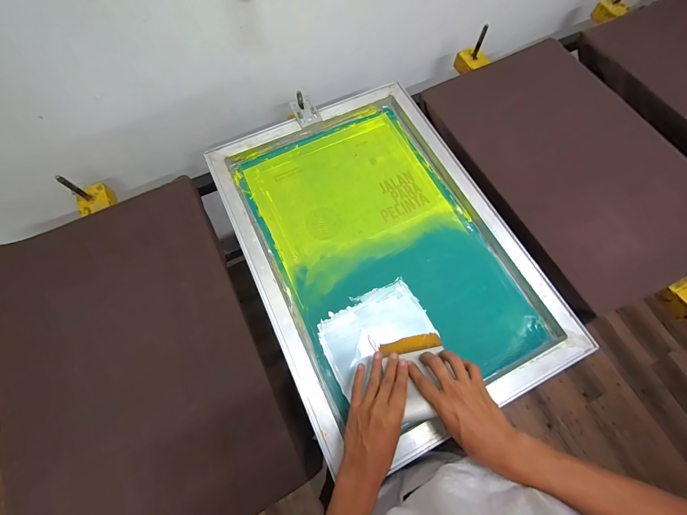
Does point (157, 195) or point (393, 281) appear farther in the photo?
point (157, 195)

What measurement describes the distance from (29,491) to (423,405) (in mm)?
583

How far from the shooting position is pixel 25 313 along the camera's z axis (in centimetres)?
57.6

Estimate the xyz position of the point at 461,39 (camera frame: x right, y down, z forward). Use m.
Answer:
(0.343, -0.636, 0.863)

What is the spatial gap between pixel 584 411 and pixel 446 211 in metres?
1.289

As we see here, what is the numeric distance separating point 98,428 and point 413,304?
1.954ft

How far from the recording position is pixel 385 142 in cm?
66.6

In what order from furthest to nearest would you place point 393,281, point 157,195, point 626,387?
point 626,387
point 157,195
point 393,281

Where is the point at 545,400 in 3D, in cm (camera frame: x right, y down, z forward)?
(85.3, 60.5, 125.3)

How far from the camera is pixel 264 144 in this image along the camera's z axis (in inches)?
25.50

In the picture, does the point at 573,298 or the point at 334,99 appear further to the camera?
the point at 334,99

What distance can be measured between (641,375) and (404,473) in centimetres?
149.7

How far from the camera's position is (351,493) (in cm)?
35.3

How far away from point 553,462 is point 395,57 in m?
0.962

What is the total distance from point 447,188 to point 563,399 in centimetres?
121.1

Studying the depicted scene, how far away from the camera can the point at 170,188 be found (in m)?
0.621

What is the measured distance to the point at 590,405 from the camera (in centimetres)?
127.4

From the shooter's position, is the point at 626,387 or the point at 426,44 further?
the point at 626,387

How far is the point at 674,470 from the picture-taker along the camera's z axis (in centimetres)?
118.2

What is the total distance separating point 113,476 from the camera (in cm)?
50.9

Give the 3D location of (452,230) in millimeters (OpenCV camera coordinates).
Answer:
(214, -53, 581)

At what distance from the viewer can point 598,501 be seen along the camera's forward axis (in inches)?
12.04

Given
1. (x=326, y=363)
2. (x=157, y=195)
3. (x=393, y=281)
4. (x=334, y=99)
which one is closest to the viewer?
(x=326, y=363)
